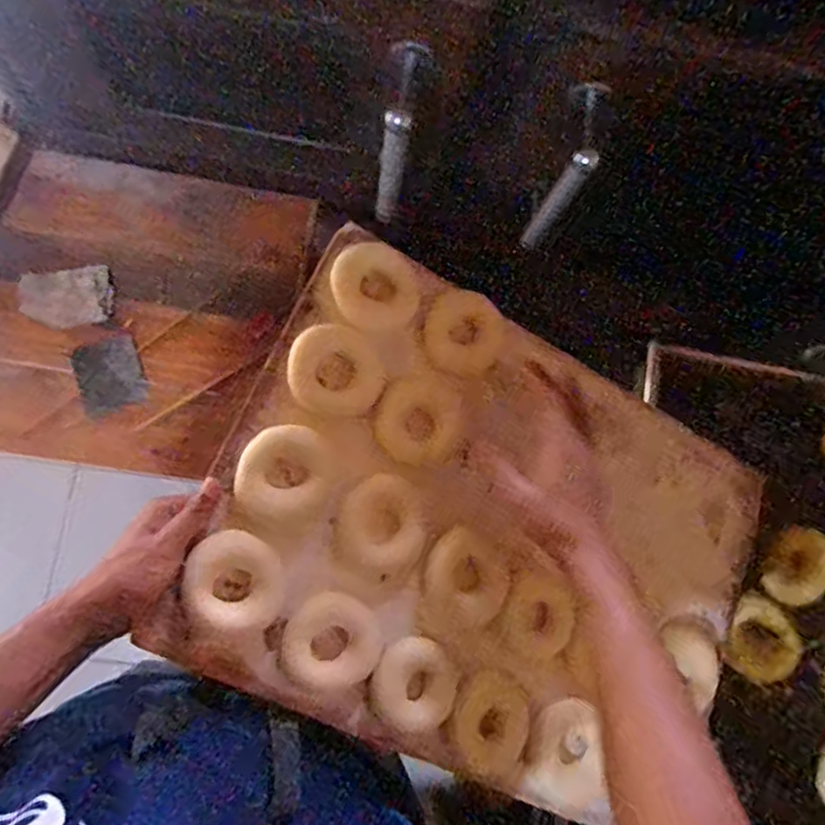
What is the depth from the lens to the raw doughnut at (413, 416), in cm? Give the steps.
Edge pixels: (373, 422), (464, 422)
True size parallel to the image plane ≈ 8.9 cm
Size in the image = 464 - 373 = 91 px
Focal length ≈ 650 px
Depth = focal length * true size / size in the image = 650 * 8.9 / 91 = 63.6 cm
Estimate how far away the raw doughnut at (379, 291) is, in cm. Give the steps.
Edge pixels: (329, 286), (419, 286)
True size parallel to the image plane ≈ 8.9 cm
Size in the image = 419 - 329 = 90 px
Depth = focal length * true size / size in the image = 650 * 8.9 / 90 = 64.3 cm
